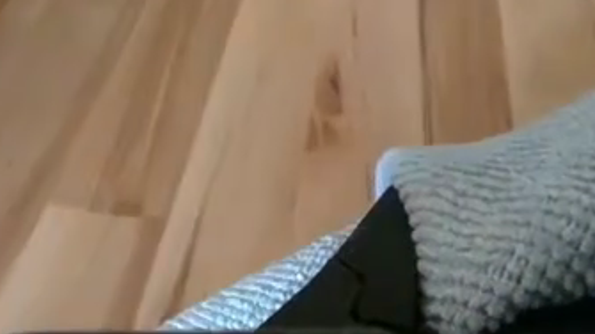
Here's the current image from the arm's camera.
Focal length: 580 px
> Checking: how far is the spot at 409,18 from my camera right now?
About 27.8 centimeters.
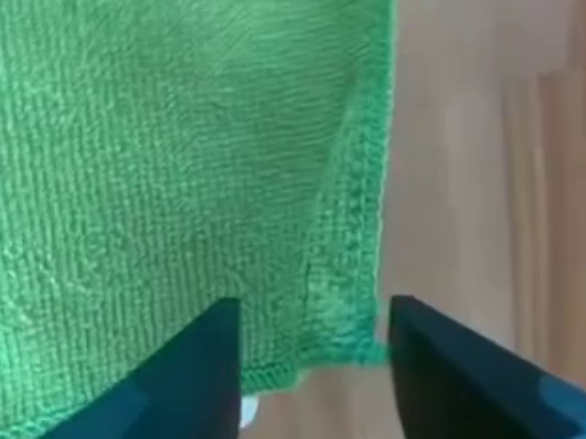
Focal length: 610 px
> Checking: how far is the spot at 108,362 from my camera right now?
About 12.6 centimeters.
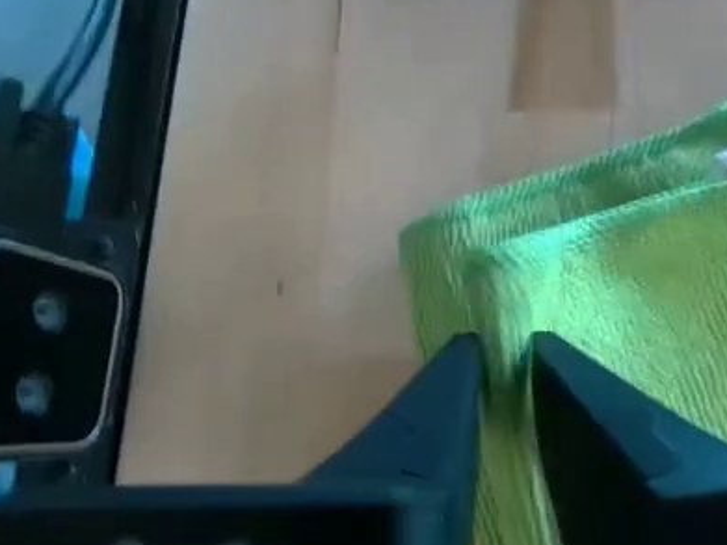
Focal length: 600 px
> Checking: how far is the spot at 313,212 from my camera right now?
About 17.7 centimeters.
